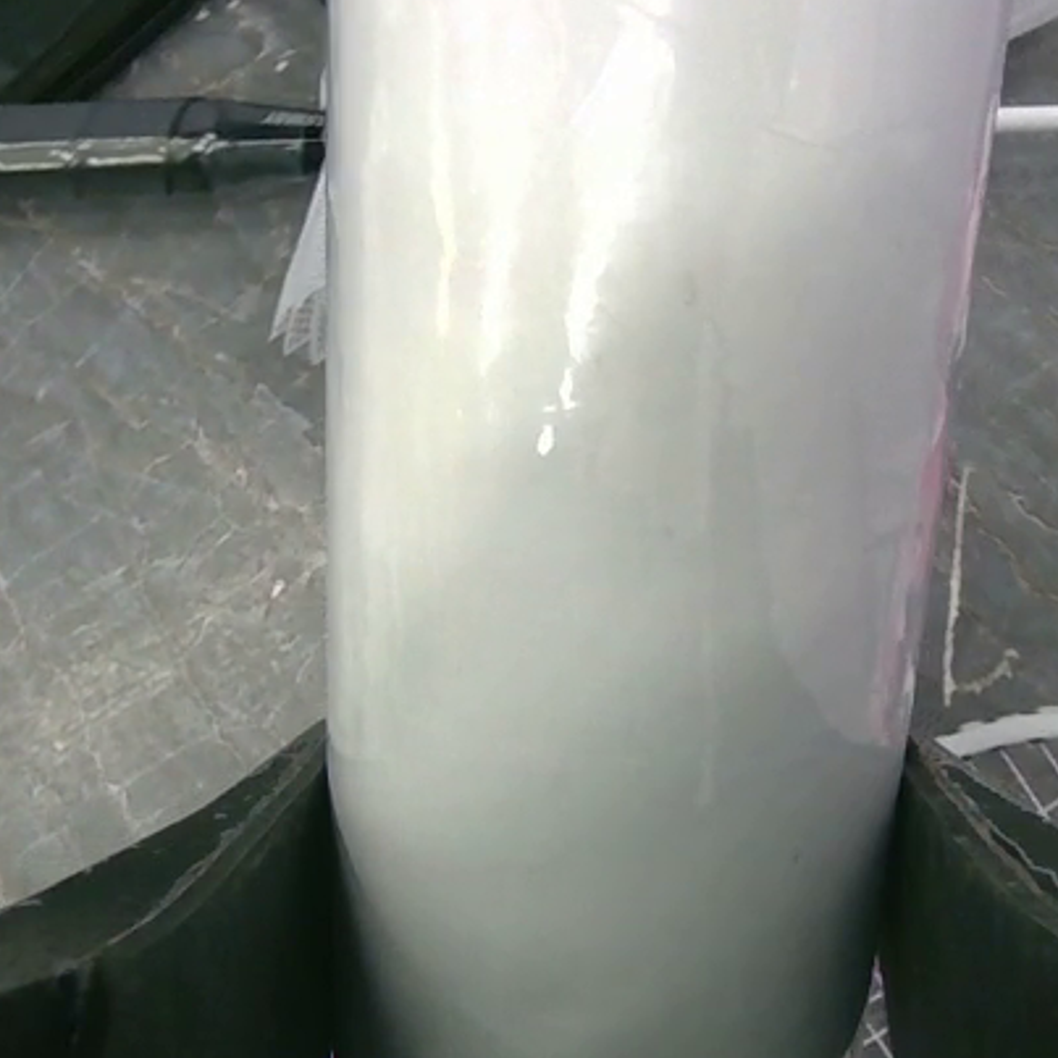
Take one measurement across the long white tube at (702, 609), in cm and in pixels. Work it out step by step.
True span ≈ 5.6 cm
Endpoints: (332, 609), (920, 609)
Apparent span = 920 - 332 = 588 px
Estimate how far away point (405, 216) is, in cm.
9.3
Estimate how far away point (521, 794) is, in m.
0.099
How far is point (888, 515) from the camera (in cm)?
10.1
